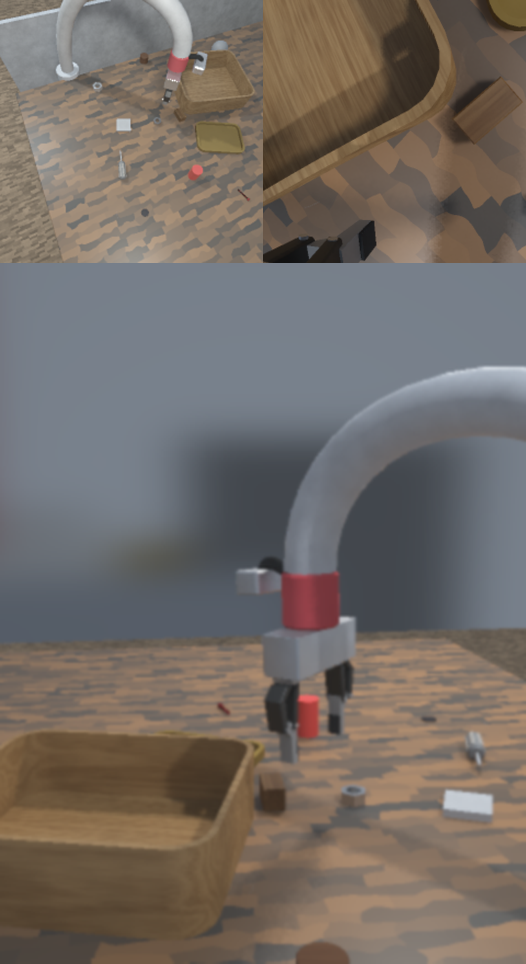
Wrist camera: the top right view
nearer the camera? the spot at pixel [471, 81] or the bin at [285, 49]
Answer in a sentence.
I'd say the spot at pixel [471, 81].
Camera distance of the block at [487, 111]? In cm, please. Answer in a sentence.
It's about 19.7 centimeters away.
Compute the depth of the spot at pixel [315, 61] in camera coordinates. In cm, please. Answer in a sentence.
The spot at pixel [315, 61] sits about 24.9 centimeters away.
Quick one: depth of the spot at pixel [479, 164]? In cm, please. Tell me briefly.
22.4 centimeters from the camera.
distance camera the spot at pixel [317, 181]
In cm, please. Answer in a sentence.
It's about 25.8 centimeters away.
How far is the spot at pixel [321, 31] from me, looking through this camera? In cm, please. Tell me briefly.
Depth: 24.6 centimeters.
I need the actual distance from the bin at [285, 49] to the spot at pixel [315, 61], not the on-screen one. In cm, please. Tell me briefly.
About 3.4 centimeters.
